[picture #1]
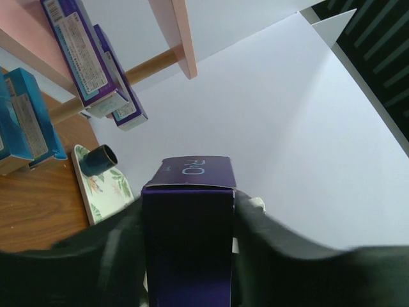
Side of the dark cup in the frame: left.
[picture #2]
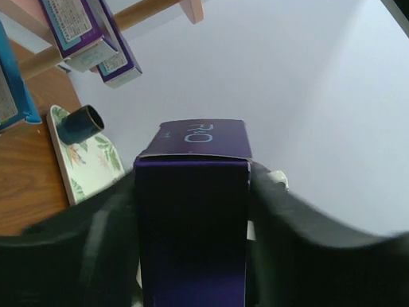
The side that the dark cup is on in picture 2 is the left.
